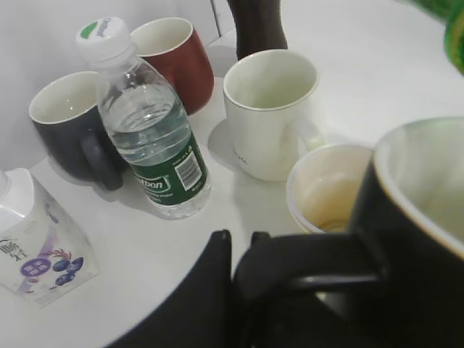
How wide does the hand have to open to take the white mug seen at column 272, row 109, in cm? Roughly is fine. 7 cm
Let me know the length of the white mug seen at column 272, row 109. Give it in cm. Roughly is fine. 12 cm
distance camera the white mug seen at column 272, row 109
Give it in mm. 267 mm
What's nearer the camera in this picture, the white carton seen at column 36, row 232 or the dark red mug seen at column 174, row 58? The white carton
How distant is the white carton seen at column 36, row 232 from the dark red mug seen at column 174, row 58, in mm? 207 mm
